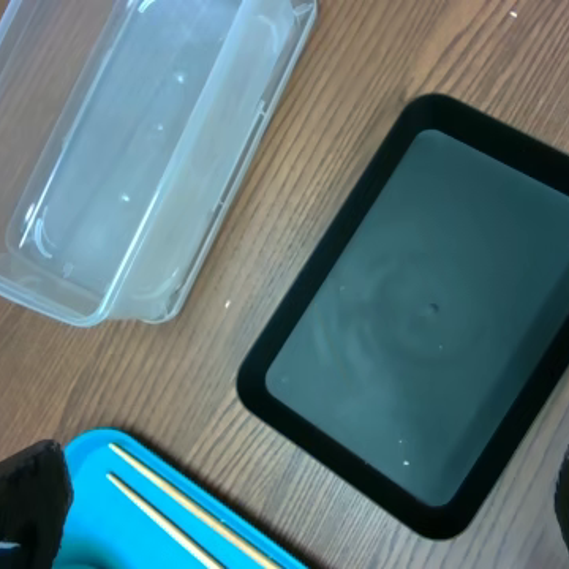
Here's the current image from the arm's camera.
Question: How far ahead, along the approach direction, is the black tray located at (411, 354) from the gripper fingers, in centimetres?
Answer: 25.7 centimeters

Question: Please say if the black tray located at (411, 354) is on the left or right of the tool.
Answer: Right

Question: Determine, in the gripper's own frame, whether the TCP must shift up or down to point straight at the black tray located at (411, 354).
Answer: Down

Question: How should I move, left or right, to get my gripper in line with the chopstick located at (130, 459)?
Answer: Left

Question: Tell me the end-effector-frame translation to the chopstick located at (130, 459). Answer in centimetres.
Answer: 14.8 centimeters to the left, 23.2 centimeters down, 24.6 centimeters forward

